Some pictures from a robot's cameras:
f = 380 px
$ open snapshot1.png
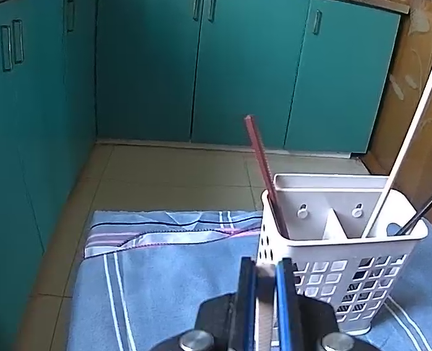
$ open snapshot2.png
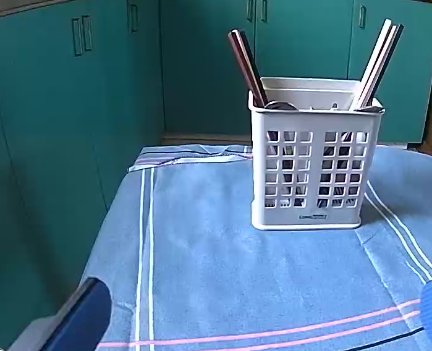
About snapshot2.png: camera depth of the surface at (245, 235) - 0.452m
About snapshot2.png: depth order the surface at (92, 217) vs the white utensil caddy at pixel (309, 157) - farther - the surface at (92, 217)
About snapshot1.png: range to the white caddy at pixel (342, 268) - 0.307m
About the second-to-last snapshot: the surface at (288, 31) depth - 1.426m
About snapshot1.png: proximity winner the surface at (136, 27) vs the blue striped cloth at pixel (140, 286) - the blue striped cloth at pixel (140, 286)
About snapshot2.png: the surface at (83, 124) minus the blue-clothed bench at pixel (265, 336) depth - 0.678m
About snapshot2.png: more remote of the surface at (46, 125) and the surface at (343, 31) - the surface at (343, 31)
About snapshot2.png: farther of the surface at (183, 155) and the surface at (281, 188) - the surface at (183, 155)
